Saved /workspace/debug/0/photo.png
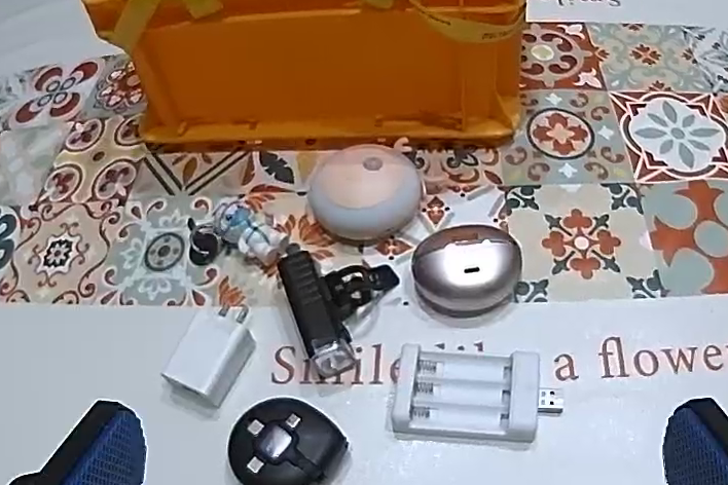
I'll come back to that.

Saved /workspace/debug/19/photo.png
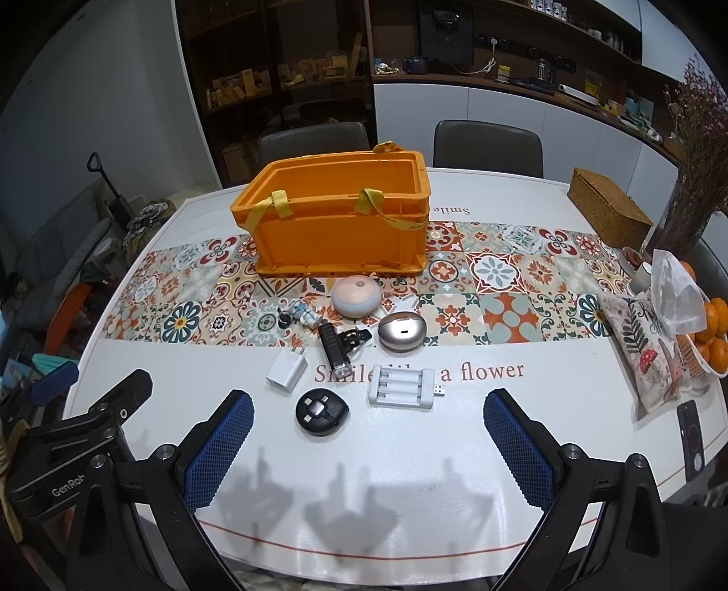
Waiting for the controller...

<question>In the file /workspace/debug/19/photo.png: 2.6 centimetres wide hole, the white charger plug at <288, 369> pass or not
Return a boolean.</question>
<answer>false</answer>
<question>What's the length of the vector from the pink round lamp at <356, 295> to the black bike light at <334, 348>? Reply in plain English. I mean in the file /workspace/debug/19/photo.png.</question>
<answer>approx 8.5 centimetres</answer>
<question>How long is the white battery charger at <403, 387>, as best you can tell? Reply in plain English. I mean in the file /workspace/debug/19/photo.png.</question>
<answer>I make the white battery charger at <403, 387> about 9.0 centimetres.</answer>
